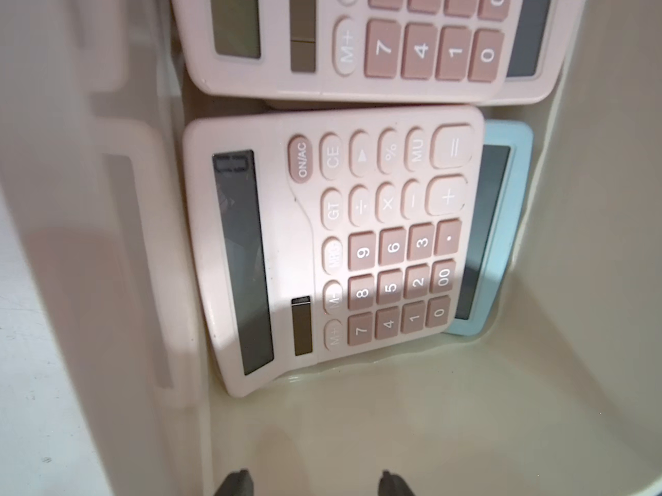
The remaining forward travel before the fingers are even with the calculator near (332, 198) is 0.10 m.
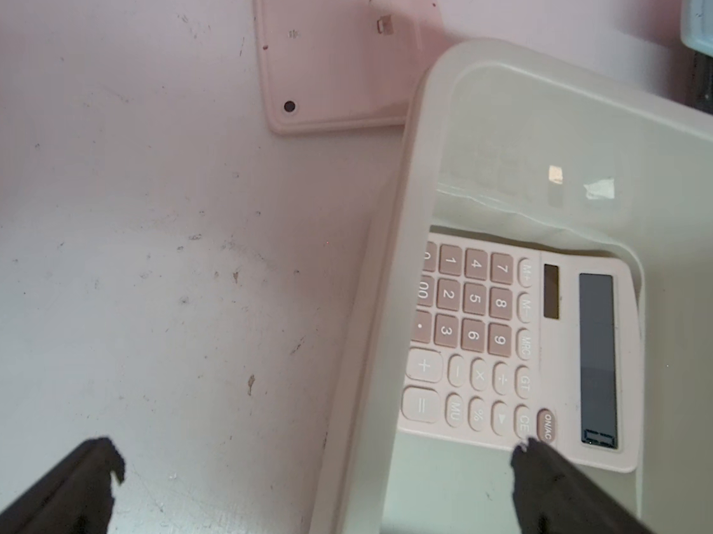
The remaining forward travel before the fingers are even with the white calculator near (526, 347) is 0.14 m.
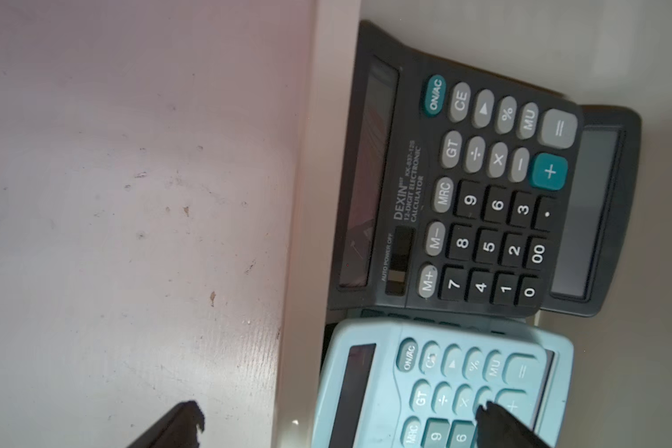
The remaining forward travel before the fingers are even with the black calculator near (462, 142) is 0.10 m.
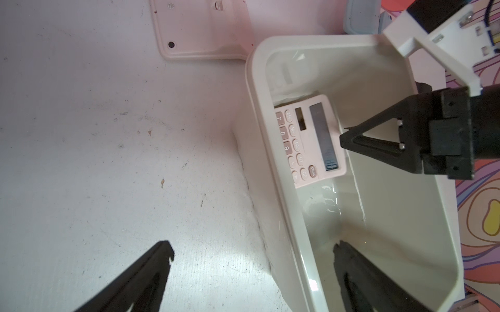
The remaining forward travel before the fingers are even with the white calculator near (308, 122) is 0.18 m.
